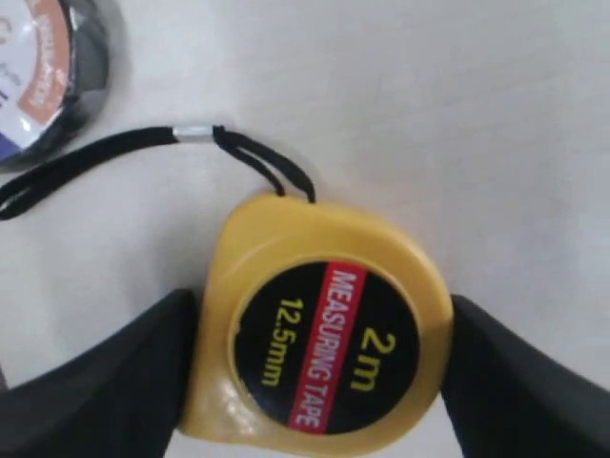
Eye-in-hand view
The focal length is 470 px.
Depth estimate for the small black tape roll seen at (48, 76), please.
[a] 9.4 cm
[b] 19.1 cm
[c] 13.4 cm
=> a
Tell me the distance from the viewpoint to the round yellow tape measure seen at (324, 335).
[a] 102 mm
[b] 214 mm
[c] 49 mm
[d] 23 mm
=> a
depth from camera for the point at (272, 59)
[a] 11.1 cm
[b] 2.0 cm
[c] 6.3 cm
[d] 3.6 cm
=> a
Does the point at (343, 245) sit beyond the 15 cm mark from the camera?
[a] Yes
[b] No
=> b
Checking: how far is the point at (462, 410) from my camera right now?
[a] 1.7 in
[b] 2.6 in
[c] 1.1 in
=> b
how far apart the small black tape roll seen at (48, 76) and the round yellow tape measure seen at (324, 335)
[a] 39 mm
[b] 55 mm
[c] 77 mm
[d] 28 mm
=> c
